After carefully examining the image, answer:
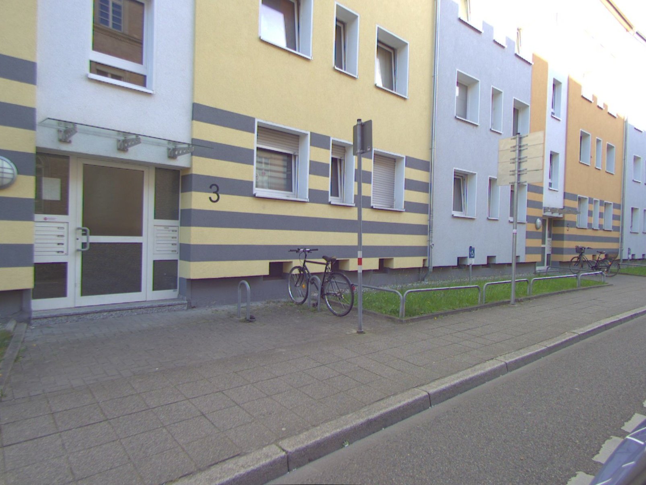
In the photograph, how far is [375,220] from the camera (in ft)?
31.3

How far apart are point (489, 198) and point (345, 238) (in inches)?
250

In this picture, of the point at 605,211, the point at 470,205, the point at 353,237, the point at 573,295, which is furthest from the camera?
the point at 605,211

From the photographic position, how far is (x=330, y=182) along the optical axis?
27.9 ft

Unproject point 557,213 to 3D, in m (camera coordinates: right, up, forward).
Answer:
(9.39, 1.13, 16.20)

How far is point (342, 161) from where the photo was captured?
29.9 feet

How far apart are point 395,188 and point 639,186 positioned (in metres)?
19.7

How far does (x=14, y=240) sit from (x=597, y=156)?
21684mm

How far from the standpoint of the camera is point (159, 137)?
613 cm

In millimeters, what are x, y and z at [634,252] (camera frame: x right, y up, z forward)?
(16984, -533, 22139)

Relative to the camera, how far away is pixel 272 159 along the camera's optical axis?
26.7 feet

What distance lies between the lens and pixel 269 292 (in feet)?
25.3

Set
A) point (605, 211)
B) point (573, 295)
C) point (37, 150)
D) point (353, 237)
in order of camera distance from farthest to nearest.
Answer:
point (605, 211) > point (573, 295) > point (353, 237) > point (37, 150)

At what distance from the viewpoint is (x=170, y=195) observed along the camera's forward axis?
6.72 meters

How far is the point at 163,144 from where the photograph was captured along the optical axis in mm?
6200

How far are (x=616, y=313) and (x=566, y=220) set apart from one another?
9967mm

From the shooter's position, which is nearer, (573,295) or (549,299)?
(549,299)

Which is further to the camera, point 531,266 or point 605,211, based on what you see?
point 605,211

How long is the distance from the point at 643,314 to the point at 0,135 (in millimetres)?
11660

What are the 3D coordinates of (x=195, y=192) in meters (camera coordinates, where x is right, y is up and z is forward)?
(-2.09, 0.78, 6.50)

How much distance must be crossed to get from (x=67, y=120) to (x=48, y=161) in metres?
0.65

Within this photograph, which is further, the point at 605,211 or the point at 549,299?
the point at 605,211

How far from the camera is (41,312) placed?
5.34 meters
